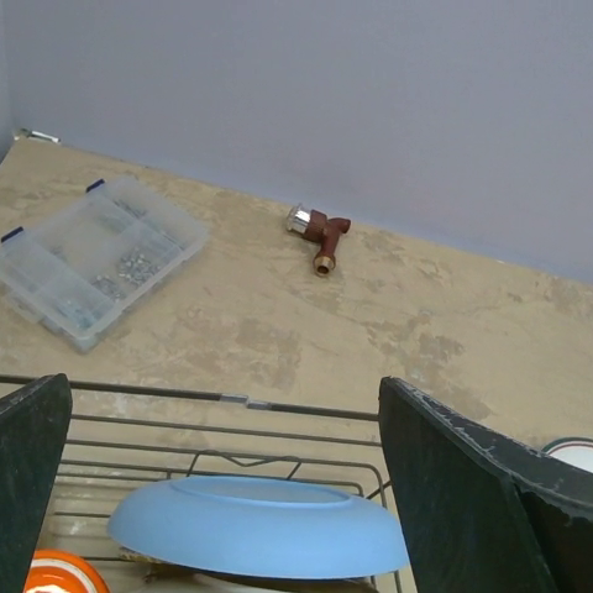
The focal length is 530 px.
> For the blue plate at x=262, y=528, what's the left/right correction for the gripper? In centimeters, please.
right: 1.5
> Need depth of the blue plate at x=262, y=528 from the camera. In centimeters, please. Number only.
27.9
